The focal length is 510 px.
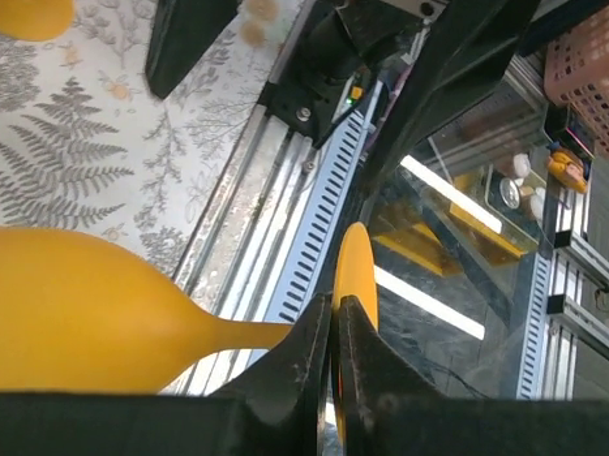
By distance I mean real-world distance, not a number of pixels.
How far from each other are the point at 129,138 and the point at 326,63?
218mm

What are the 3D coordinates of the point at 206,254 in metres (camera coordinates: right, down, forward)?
(-0.086, 0.024, 0.454)

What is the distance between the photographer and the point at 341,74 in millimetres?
547

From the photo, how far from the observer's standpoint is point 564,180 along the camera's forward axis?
0.79m

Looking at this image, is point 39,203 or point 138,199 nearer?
point 39,203

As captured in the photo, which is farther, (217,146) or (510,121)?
(510,121)

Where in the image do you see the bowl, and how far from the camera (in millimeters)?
(38, 310), 160 millimeters

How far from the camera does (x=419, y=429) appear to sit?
0.106 ft

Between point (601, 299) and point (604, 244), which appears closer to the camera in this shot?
point (601, 299)

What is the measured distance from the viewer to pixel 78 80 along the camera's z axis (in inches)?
16.84

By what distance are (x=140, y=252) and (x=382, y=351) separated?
359mm

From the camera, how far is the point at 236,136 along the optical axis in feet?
1.63

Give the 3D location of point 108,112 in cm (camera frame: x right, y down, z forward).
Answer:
(-16.3, -9.6, 43.5)

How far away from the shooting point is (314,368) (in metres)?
0.09

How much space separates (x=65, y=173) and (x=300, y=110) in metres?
0.23

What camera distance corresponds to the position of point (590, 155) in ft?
2.73

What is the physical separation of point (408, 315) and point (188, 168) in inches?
11.33

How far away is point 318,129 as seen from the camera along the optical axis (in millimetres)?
539
